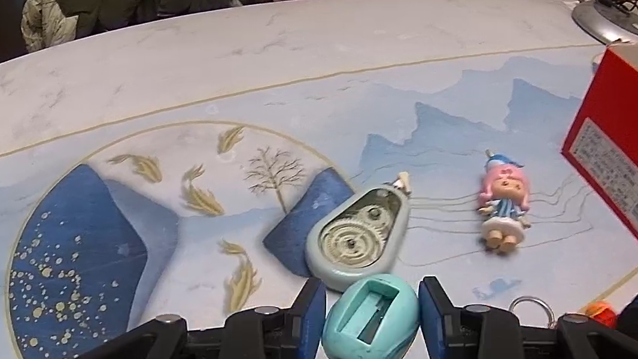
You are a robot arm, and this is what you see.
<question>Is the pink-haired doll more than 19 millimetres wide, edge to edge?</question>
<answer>Yes</answer>
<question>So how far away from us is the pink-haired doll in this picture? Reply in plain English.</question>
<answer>It's about 284 millimetres away.</answer>
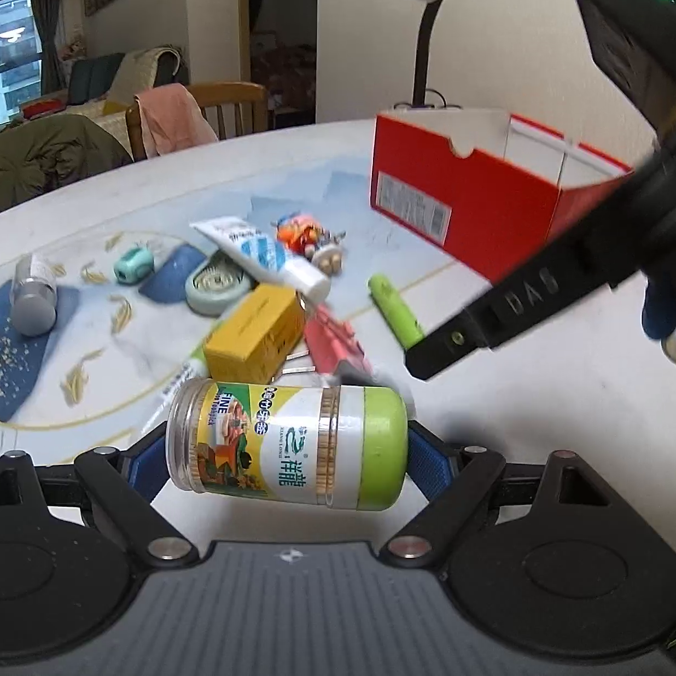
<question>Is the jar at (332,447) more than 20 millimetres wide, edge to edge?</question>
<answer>Yes</answer>
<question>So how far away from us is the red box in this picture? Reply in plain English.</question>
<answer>It's about 294 millimetres away.</answer>
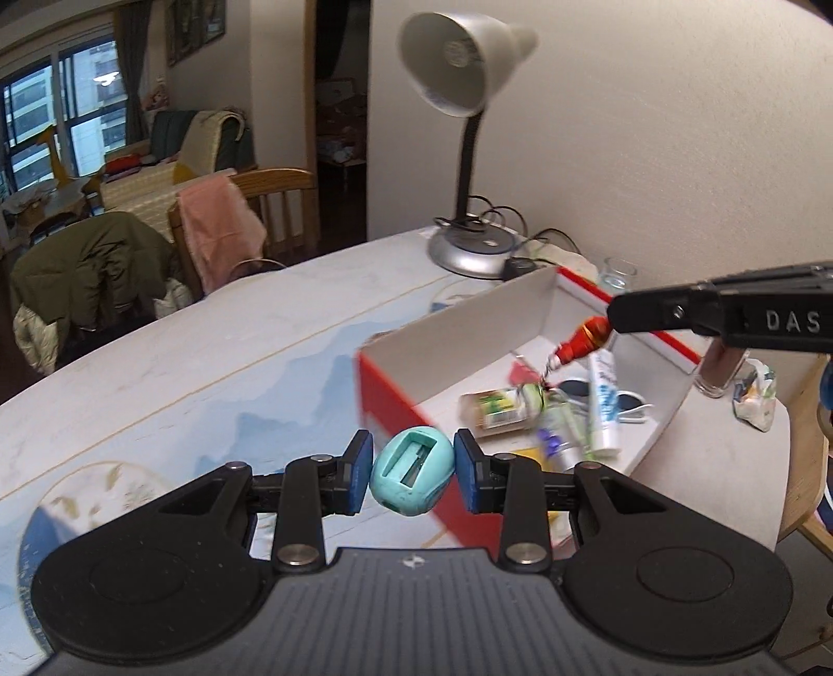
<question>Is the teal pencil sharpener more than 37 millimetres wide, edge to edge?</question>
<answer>No</answer>
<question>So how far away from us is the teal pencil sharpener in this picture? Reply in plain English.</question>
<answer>It's about 137 millimetres away.</answer>
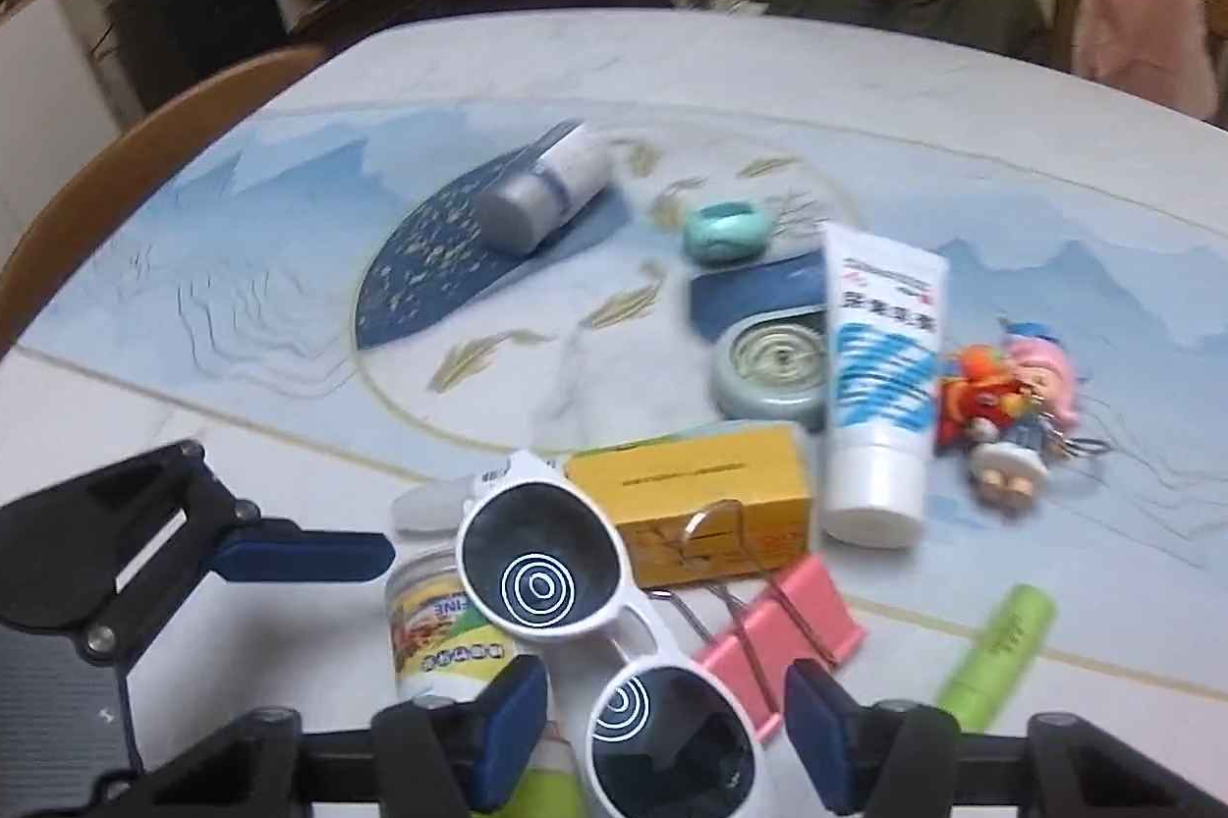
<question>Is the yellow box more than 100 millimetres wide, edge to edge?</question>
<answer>No</answer>
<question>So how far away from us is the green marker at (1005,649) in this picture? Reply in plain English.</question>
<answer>It's about 191 millimetres away.</answer>
